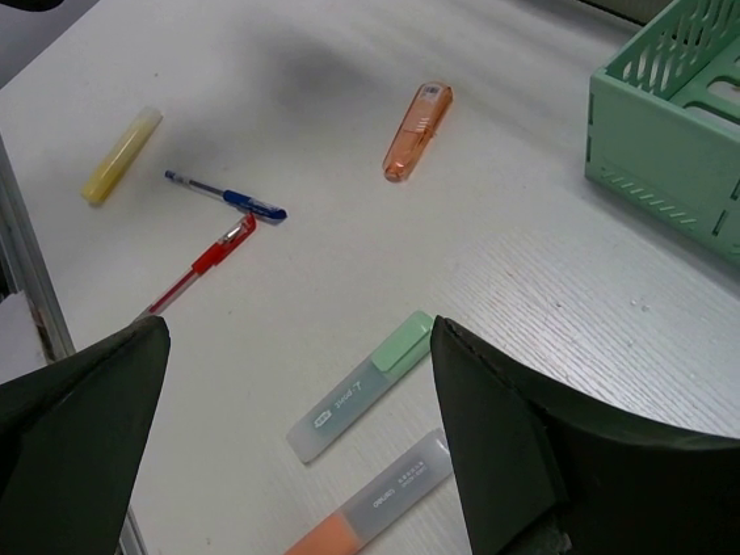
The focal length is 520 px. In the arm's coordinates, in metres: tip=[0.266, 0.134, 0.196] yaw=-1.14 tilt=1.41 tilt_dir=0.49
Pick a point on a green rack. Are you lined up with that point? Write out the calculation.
Green rack: pixel (663, 147)
Where the gripper would land if lowered vertically: (425, 443)
Error right in the picture ≈ 0.145 m
Error up in the picture ≈ 0.121 m
Picture right, in the arm's axes = (cos(yaw), sin(yaw)) = (cos(-1.14), sin(-1.14)) = (0.418, -0.909)
Picture up, in the arm's axes = (-sin(yaw), cos(yaw)) = (0.909, 0.418)
Move = error right × picture right + error up × picture up = 0.145 × (0.418, -0.909) + 0.121 × (0.909, 0.418) = (0.171, -0.081) m
Goal = tip + move = (0.266, 0.134) + (0.171, -0.081) = (0.437, 0.053) m
Distance to move = √(0.171² + (-0.081)²) = 0.189 m
Lined up (within 0.02 m)? 0.189 ≥ 0.02, so no
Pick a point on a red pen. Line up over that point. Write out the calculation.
Red pen: pixel (219, 251)
Where the gripper would land if lowered vertically: (425, 443)
Error right in the picture ≈ -0.153 m
Error up in the picture ≈ 0.161 m
Picture right, in the arm's axes = (cos(yaw), sin(yaw)) = (cos(-1.14), sin(-1.14)) = (0.418, -0.909)
Picture up, in the arm's axes = (-sin(yaw), cos(yaw)) = (0.909, 0.418)
Move = error right × picture right + error up × picture up = -0.153 × (0.418, -0.909) + 0.161 × (0.909, 0.418) = (0.082, 0.206) m
Goal = tip + move = (0.266, 0.134) + (0.082, 0.206) = (0.348, 0.340) m
Distance to move = √(0.082² + 0.206²) = 0.222 m
Lined up to begin with (within 0.02 m)? 0.222 ≥ 0.02, so no
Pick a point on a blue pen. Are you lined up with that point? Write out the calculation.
Blue pen: pixel (260, 209)
Where the gripper would land if lowered vertically: (425, 443)
Error right in the picture ≈ -0.114 m
Error up in the picture ≈ 0.189 m
Picture right, in the arm's axes = (cos(yaw), sin(yaw)) = (cos(-1.14), sin(-1.14)) = (0.418, -0.909)
Picture up, in the arm's axes = (-sin(yaw), cos(yaw)) = (0.909, 0.418)
Move = error right × picture right + error up × picture up = -0.114 × (0.418, -0.909) + 0.189 × (0.909, 0.418) = (0.124, 0.183) m
Goal = tip + move = (0.266, 0.134) + (0.124, 0.183) = (0.390, 0.317) m
Distance to move = √(0.124² + 0.183²) = 0.221 m
Lined up (within 0.02 m)? 0.221 ≥ 0.02, so no
